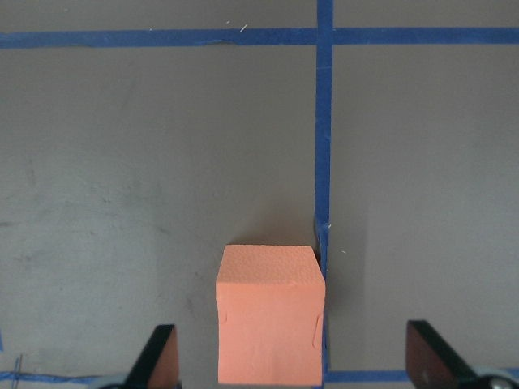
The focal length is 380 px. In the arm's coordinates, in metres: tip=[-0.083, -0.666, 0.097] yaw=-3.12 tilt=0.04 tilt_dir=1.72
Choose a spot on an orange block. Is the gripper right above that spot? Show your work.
Orange block: at (269, 285)
Going straight down, the gripper lands at: (283, 293)
Error right in the image ≈ -0.007 m
Error up in the image ≈ 0.004 m
Image right, in the arm's axes = (cos(yaw), sin(yaw)) = (cos(-3.12), sin(-3.12)) = (-1.000, -0.022)
Image up, in the arm's axes = (-sin(yaw), cos(yaw)) = (0.022, -1.000)
Move = error right × image right + error up × image up = -0.007 × (-1.000, -0.022) + 0.004 × (0.022, -1.000) = (0.007, -0.004) m
New position = tip + move = (-0.083, -0.666) + (0.007, -0.004) = (-0.076, -0.670) m
Length of the move = √(0.007² + (-0.004)²) = 0.008 m
Lined up (within 0.02 m)? 0.008 < 0.02, so yes
